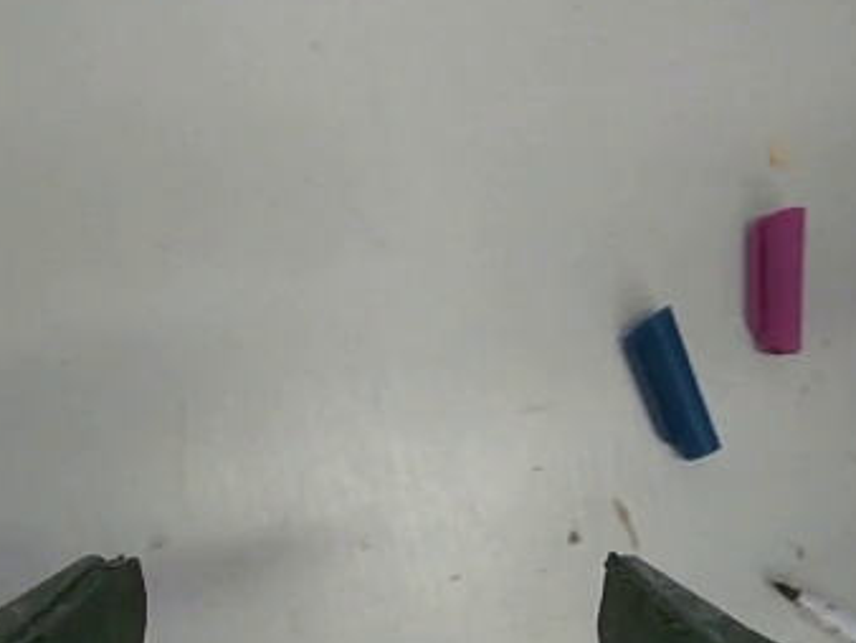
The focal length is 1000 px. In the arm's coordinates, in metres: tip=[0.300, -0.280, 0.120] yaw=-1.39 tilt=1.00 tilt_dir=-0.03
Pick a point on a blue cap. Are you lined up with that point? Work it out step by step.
Blue cap: pixel (659, 363)
Going straight down, the gripper lands at: (248, 571)
Gap right in the picture: about 0.109 m
Gap up in the picture: about 0.056 m
Picture right, in the arm's axes = (cos(yaw), sin(yaw)) = (cos(-1.39), sin(-1.39)) = (0.180, -0.984)
Picture up, in the arm's axes = (-sin(yaw), cos(yaw)) = (0.984, 0.180)
Move = gap right * picture right + gap up * picture up = 0.109 * (0.180, -0.984) + 0.056 * (0.984, 0.180) = (0.075, -0.097) m
Goal = tip + move = (0.300, -0.280) + (0.075, -0.097) = (0.375, -0.377) m
Length of the move = sqrt(0.075^2 + (-0.097)^2) = 0.123 m
Lined up (within 0.02 m)? 0.123 >= 0.02, so no
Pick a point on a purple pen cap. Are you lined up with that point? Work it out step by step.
Purple pen cap: pixel (778, 234)
Going straight down, the gripper lands at: (248, 571)
Gap right in the picture: about 0.147 m
Gap up in the picture: about 0.095 m
Picture right, in the arm's axes = (cos(yaw), sin(yaw)) = (cos(-1.39), sin(-1.39)) = (0.180, -0.984)
Picture up, in the arm's axes = (-sin(yaw), cos(yaw)) = (0.984, 0.180)
Move = gap right * picture right + gap up * picture up = 0.147 * (0.180, -0.984) + 0.095 * (0.984, 0.180) = (0.120, -0.128) m
Goal = tip + move = (0.300, -0.280) + (0.120, -0.128) = (0.420, -0.408) m
Length of the move = sqrt(0.120^2 + (-0.128)^2) = 0.175 m
Lined up (within 0.02 m)? 0.175 >= 0.02, so no
